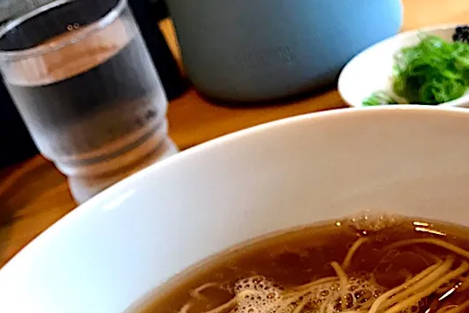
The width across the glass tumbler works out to 67 mm.
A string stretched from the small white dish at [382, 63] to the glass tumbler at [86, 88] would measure 149 mm.
